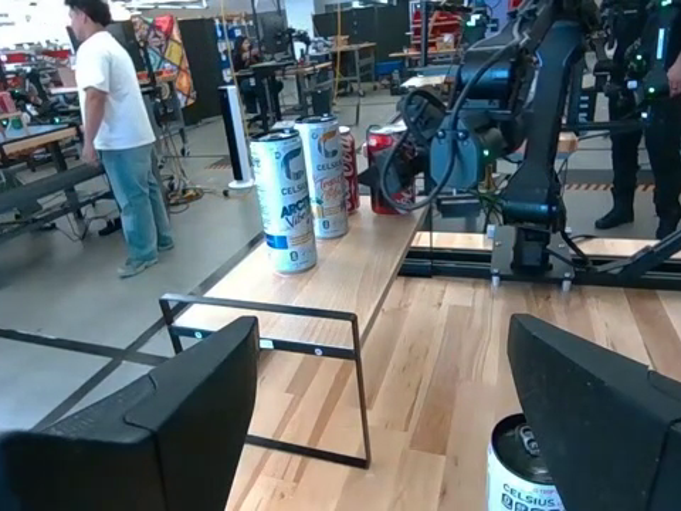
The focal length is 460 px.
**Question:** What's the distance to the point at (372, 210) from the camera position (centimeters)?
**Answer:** 70

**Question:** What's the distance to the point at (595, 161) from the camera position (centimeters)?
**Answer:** 395

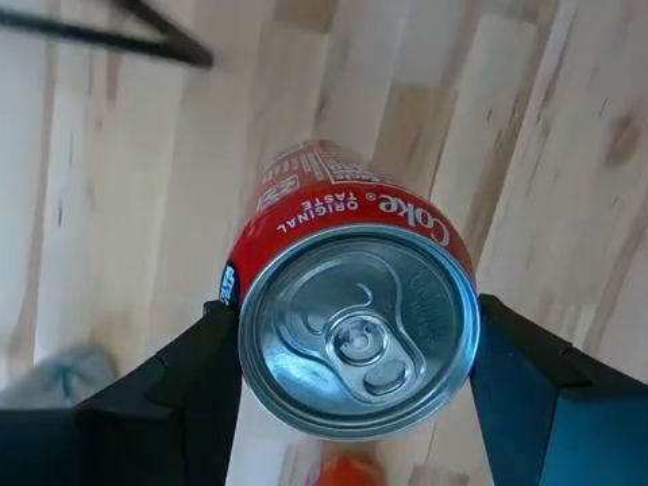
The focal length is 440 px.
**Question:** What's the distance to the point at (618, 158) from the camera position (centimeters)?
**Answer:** 29

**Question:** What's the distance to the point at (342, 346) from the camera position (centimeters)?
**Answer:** 10

